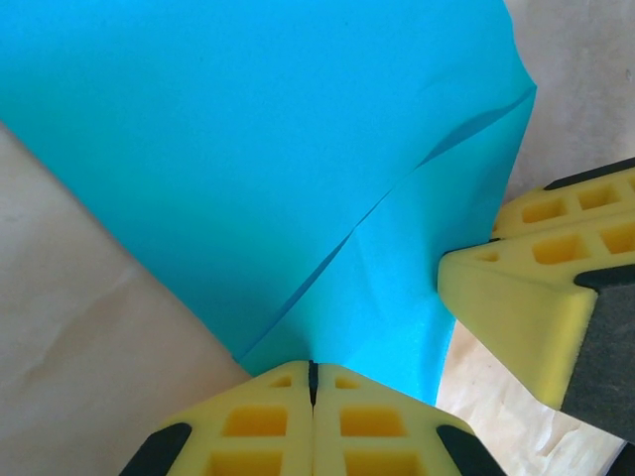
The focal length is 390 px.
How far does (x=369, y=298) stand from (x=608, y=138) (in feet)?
0.402

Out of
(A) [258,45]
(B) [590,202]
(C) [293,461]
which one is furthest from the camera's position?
(B) [590,202]

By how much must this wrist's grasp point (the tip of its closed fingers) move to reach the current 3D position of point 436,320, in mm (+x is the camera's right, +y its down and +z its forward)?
(37, -10, 23)

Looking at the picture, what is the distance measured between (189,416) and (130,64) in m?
0.060

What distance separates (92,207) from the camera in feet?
0.219

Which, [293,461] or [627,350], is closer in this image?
[293,461]

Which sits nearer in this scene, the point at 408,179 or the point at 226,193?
the point at 226,193

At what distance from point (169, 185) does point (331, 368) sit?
5.1cm

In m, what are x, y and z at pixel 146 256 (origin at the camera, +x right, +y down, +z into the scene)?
(-0.031, 0.003, 0.073)

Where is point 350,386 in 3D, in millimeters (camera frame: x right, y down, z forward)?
(8, 29, 79)

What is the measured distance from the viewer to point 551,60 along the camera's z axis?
12.2 centimetres

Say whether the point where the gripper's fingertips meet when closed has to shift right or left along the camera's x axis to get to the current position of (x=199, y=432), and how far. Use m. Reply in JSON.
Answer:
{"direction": "left", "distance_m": 0.018}

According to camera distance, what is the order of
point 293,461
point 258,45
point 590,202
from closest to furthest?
point 293,461 → point 258,45 → point 590,202

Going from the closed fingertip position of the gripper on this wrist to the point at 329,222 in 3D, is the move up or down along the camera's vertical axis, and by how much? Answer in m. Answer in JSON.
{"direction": "up", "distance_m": 0.039}

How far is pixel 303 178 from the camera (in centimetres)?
8.6

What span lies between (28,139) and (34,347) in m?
0.035

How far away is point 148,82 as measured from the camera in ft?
0.219

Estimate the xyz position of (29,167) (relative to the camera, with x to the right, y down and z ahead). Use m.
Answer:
(-0.045, -0.012, 0.062)

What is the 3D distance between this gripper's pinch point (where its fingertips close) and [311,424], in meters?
0.030

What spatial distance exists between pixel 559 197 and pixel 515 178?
24mm

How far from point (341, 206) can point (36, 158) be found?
0.197 feet

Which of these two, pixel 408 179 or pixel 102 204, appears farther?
pixel 408 179

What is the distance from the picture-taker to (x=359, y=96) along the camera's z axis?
89mm

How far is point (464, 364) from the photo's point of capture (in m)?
0.132

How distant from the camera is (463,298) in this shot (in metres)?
0.103

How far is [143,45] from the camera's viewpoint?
2.57 inches

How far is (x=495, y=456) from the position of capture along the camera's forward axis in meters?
0.156
